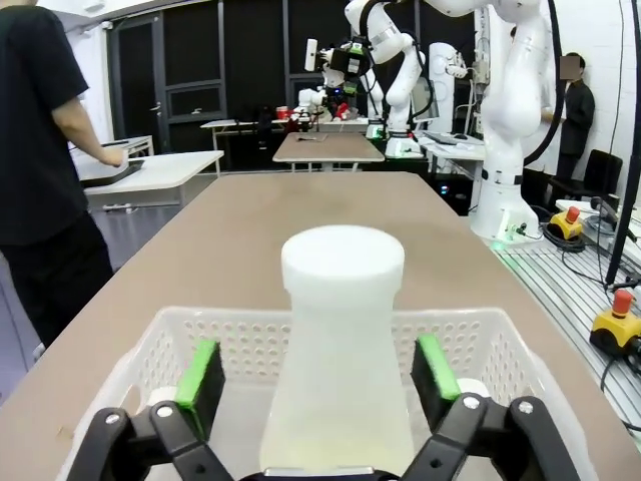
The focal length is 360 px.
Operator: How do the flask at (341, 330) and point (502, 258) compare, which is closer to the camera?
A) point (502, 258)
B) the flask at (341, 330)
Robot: B
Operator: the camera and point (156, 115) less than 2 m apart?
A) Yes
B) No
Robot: B
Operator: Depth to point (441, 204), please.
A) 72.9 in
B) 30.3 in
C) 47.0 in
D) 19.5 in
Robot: B
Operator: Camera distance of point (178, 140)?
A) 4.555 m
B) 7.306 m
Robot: A
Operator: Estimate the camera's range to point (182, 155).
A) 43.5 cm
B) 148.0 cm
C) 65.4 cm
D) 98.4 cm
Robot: B
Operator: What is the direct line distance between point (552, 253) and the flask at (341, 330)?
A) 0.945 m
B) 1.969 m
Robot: A
